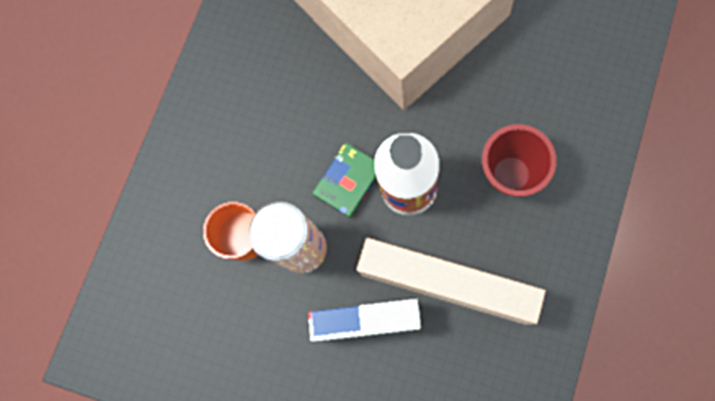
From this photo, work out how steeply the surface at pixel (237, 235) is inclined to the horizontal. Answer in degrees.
0
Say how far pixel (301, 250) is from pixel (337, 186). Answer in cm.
13.5
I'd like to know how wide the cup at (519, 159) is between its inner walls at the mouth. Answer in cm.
6.5
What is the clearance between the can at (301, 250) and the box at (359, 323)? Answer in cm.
4.6
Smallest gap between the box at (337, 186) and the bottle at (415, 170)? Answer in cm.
0.6
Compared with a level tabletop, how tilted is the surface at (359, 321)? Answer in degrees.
0
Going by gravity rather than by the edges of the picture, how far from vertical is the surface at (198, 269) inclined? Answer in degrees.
90
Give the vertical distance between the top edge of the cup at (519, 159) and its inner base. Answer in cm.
6.3
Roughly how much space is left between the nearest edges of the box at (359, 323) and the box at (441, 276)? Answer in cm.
1.0
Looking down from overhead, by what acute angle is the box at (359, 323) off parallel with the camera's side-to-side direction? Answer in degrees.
6
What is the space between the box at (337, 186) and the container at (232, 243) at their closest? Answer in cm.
6.1
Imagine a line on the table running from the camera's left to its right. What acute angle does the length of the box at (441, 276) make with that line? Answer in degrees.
17
